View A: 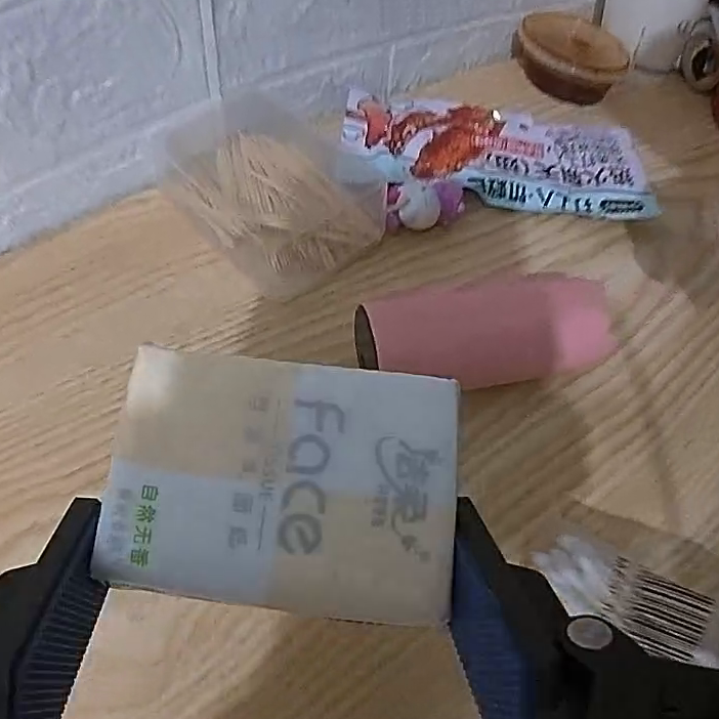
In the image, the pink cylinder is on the right.
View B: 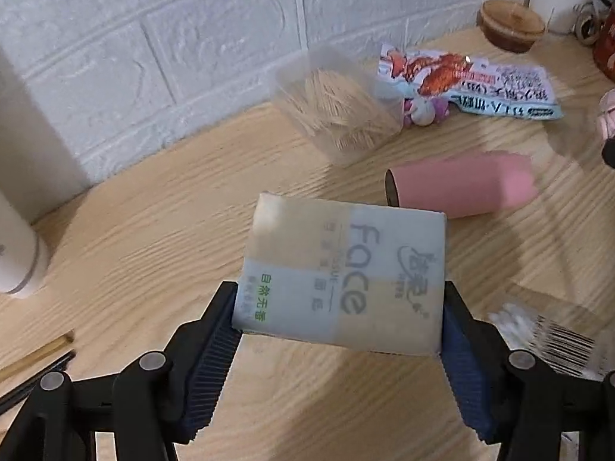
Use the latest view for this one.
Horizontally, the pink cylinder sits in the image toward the right.
